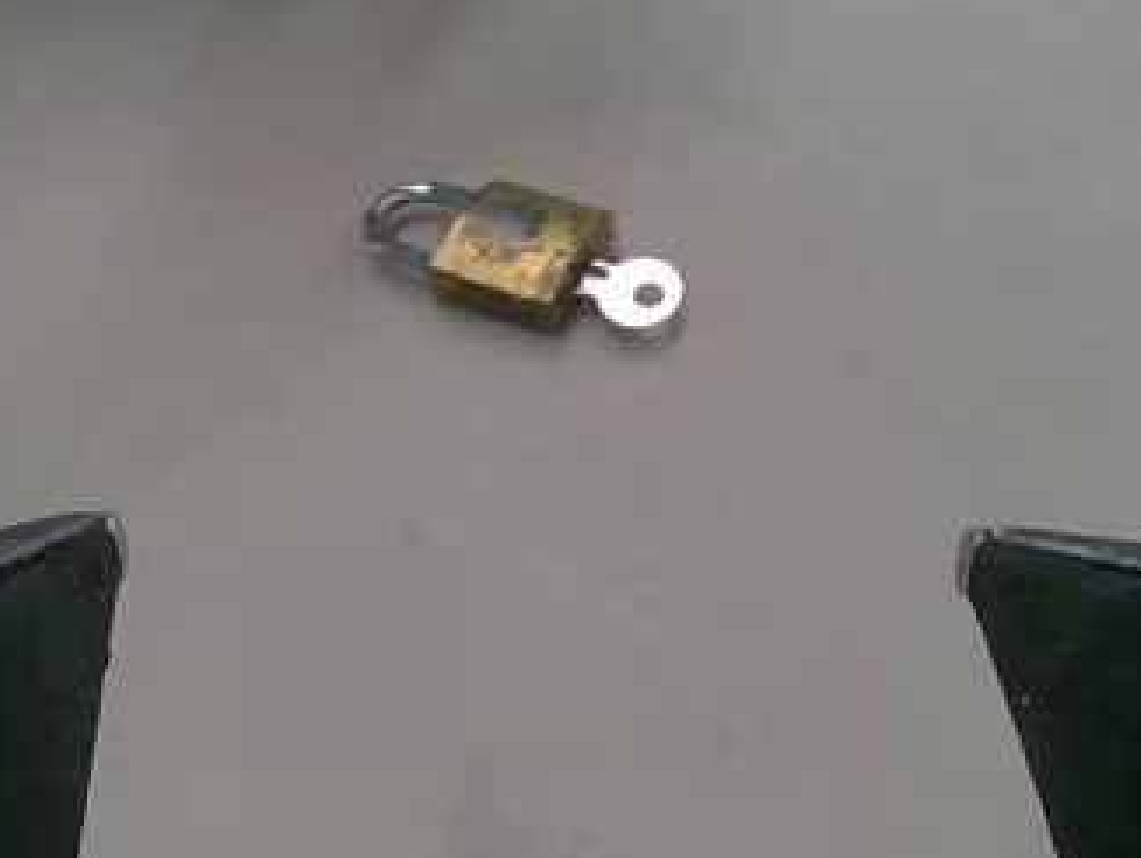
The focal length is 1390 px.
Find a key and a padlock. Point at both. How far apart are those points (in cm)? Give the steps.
Key: pixel (635, 292), depth ≈ 22.4 cm
Padlock: pixel (509, 246), depth ≈ 22.4 cm
Gap in the image plane ≈ 2.2 cm
Depth gap = 22.4 − 22.4 = 0.0 cm
Total distance = √(gap in the image plane² + depth gap²) = √(2.2² + 0.0²) = 2.2 cm
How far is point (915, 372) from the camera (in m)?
0.209
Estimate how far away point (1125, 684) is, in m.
0.082
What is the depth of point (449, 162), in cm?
25.1
